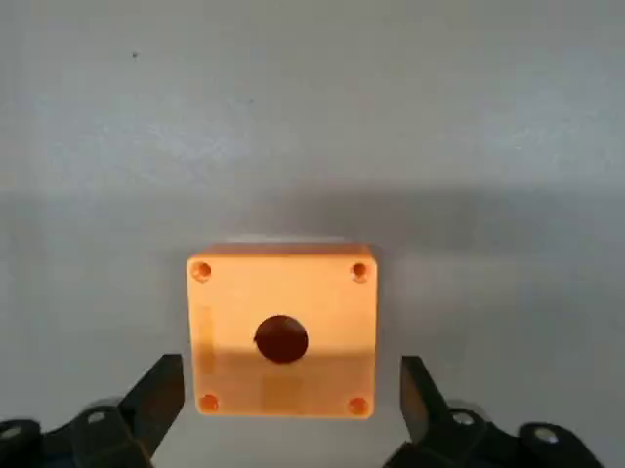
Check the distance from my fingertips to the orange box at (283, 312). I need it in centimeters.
approx. 2.2 cm

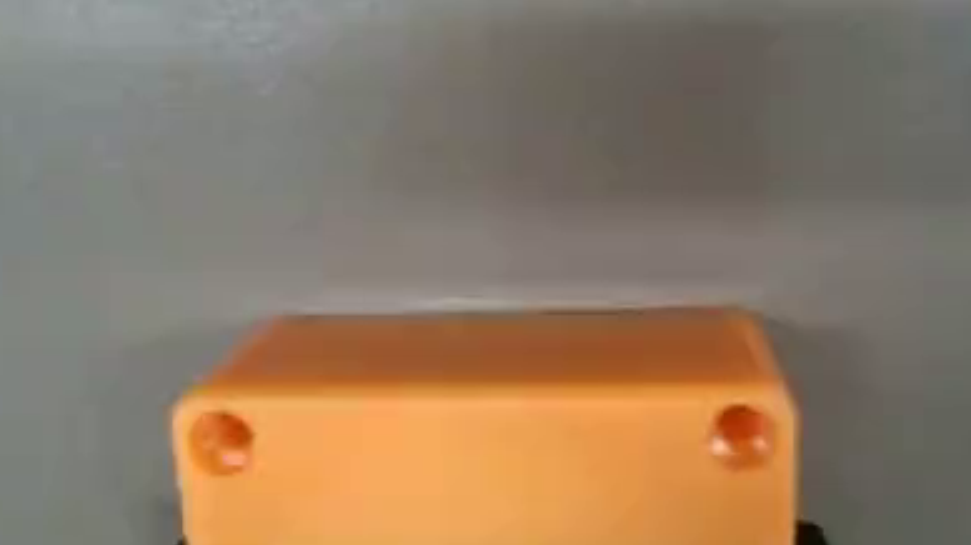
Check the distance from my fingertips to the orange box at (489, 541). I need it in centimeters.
approx. 4.0 cm

